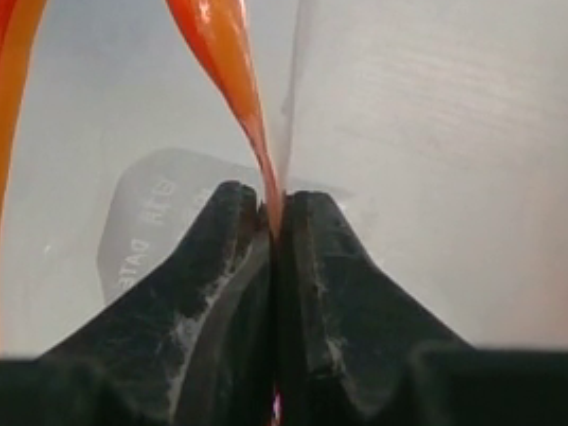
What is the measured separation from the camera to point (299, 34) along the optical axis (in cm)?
35.9

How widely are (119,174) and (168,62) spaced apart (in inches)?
2.05

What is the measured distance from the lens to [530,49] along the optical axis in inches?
12.60

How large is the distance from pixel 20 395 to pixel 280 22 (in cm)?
33.6

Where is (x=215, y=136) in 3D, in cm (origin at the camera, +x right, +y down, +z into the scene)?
(-2.8, -3.2, 37.2)

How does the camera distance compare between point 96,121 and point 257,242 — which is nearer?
point 257,242

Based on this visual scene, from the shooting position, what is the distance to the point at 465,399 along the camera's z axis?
0.036 meters

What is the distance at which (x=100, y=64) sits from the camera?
40.1cm

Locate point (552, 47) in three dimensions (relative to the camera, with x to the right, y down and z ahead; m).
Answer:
(0.094, -0.058, 0.317)

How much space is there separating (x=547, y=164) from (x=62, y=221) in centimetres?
20.8

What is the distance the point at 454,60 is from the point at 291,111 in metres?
0.067

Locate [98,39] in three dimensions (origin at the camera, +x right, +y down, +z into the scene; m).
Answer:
(-0.083, -0.078, 0.403)

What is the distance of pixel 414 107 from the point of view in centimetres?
33.7

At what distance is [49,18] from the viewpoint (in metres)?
0.416

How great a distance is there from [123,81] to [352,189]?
0.387 feet

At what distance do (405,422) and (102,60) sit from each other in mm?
377

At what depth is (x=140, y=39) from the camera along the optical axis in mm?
393

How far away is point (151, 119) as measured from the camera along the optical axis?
38.7cm

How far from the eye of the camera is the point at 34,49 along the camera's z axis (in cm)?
41.8
